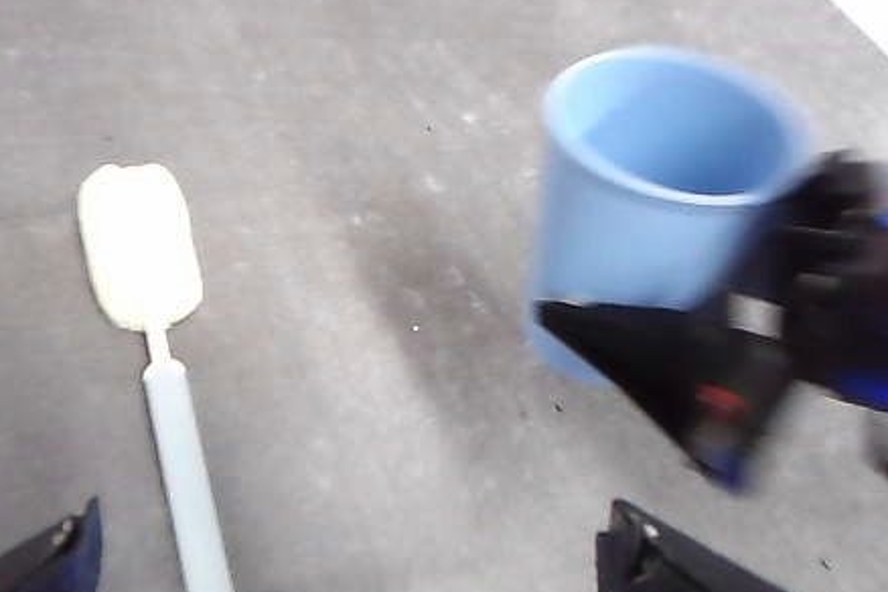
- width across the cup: 8.1 centimeters
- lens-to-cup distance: 35.8 centimeters
